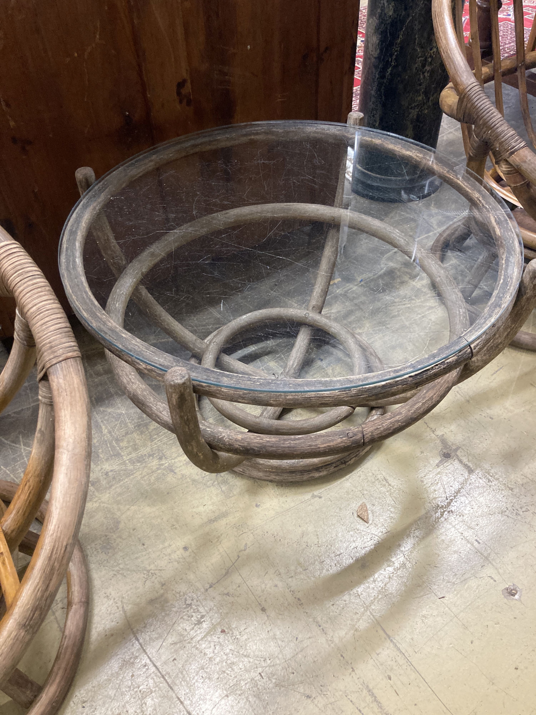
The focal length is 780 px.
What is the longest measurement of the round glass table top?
2.3 ft
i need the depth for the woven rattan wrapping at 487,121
4.1 ft
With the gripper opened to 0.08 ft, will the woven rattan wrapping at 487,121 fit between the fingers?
Nope
